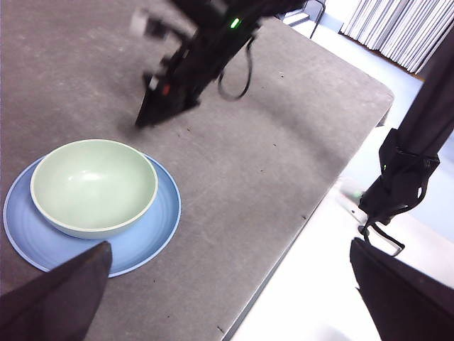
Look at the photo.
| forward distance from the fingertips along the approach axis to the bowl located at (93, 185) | 30.5 centimeters |
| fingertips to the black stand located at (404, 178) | 44.1 centimeters |
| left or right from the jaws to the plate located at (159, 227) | left |
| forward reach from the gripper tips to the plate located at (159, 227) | 26.3 centimeters |
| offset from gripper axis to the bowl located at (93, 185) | left 19.3 centimeters and down 10.3 centimeters |
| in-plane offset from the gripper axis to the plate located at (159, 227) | left 9.6 centimeters and down 14.6 centimeters |
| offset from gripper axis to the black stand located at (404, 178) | right 25.5 centimeters and down 10.9 centimeters |
